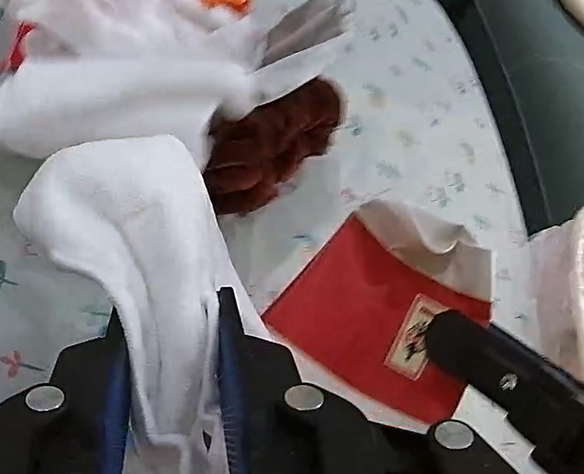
distance from camera to the spot at pixel (414, 257) (centimeters)? No need to be exact. Reply in plain English. I'd estimate 17 cm.
distance from camera to the spot at pixel (246, 329) (centimeters)? No need to be exact. Reply in plain English. I'd estimate 11 cm.
distance from camera to the spot at pixel (376, 7) (centimeters)? No need to be exact. Reply in plain English. I'd estimate 38 cm.
distance from camera to the spot at pixel (163, 165) (centimeters)? No need to be exact. Reply in plain English. I'd estimate 13 cm.
distance from camera to the spot at pixel (424, 462) (centimeters)? No need to be exact. Reply in plain English. I'd estimate 8 cm.
